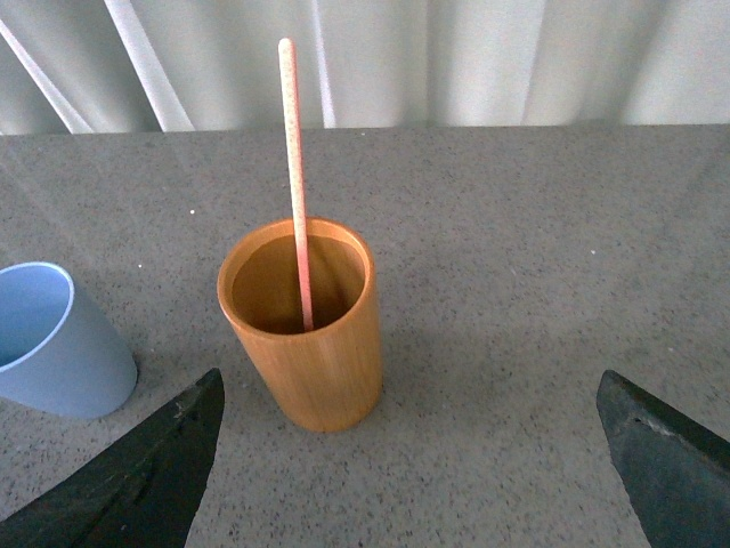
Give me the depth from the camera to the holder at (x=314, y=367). 23.0 cm, roughly.
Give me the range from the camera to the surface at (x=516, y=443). Looks like 29.9 cm.
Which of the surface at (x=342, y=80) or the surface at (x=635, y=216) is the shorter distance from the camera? The nearer one is the surface at (x=635, y=216).
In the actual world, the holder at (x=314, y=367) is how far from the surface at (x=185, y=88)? 40.4 cm or so.
